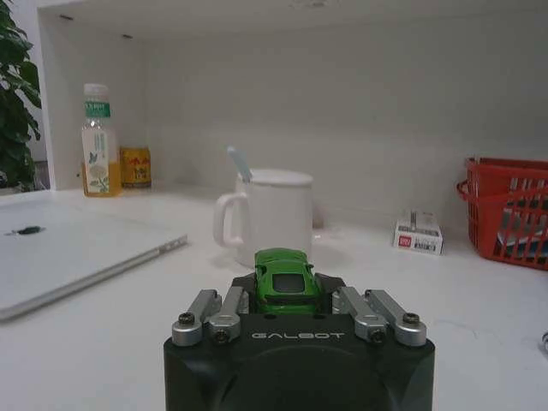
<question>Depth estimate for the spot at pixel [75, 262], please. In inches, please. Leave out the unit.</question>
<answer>12.7</answer>
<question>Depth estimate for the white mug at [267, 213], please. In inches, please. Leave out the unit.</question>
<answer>13.3</answer>
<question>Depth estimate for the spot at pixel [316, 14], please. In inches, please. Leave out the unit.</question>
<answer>21.1</answer>
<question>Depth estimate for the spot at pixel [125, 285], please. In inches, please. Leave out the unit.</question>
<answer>12.0</answer>
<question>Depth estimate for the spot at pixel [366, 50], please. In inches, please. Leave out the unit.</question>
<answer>22.8</answer>
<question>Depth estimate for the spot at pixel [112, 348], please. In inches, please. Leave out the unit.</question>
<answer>8.7</answer>
